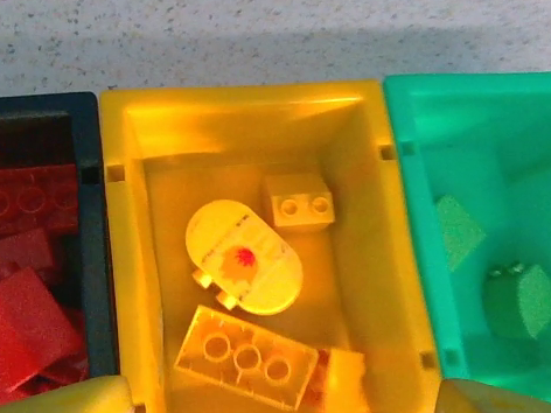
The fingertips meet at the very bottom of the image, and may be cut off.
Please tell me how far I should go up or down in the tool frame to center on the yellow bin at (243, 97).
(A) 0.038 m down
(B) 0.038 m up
B
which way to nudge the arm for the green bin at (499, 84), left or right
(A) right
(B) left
A
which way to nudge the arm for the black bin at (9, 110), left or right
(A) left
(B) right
A
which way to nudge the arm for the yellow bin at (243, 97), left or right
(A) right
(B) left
B
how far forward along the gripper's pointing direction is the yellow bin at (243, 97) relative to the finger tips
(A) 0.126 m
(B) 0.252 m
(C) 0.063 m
A
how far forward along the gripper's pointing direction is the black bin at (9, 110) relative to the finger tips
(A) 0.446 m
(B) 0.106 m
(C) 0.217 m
B
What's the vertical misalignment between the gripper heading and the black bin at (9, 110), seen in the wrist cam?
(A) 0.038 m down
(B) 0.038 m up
B
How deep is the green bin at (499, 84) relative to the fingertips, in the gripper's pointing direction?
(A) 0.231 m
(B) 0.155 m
B
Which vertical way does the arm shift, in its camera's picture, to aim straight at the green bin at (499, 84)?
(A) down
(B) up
B
